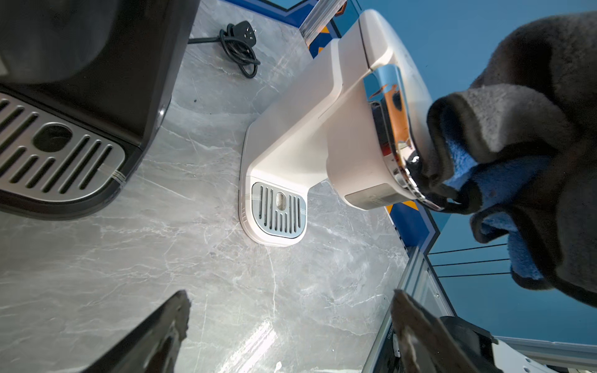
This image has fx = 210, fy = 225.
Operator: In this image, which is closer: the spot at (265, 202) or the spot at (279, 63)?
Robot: spot at (265, 202)
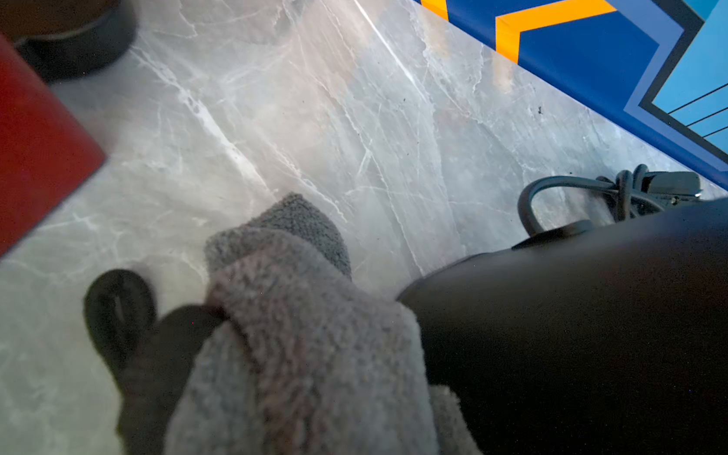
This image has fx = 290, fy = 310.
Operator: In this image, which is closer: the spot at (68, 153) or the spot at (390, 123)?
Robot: spot at (68, 153)
